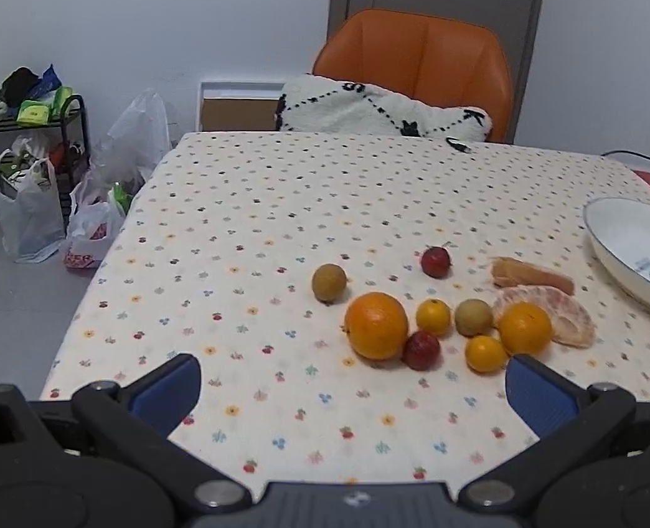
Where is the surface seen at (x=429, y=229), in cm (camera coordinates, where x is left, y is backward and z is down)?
(-10.1, -44.0, -3.3)

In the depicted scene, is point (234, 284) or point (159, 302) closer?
point (159, 302)

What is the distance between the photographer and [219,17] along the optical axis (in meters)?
1.577

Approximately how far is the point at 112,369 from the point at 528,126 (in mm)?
1964

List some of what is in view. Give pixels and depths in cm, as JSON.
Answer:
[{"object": "orange chair", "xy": [421, 62], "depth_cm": 104.1}, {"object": "large orange", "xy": [377, 324], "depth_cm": 27.9}, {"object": "table", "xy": [236, 216], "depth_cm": 43.6}, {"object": "peeled segment", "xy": [532, 274], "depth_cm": 33.9}, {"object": "small red fruit", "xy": [421, 349], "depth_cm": 28.5}, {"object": "brownish round fruit", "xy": [472, 318], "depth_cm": 31.0}]

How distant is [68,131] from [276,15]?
0.962 meters

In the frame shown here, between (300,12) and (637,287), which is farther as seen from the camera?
(300,12)

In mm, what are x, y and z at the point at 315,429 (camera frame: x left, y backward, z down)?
(6, -249, 93)

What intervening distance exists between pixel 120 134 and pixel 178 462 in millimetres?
1684

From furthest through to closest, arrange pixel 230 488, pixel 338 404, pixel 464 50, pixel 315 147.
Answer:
pixel 464 50 > pixel 315 147 > pixel 338 404 > pixel 230 488

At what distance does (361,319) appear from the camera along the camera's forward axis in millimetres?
283

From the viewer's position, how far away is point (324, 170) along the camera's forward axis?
0.536 metres

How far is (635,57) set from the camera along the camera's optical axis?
1.107 meters

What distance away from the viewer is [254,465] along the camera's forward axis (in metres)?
0.227

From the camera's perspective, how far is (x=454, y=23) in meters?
1.012

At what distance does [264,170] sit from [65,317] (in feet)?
3.893

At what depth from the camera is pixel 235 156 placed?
553 mm

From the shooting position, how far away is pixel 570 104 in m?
1.492
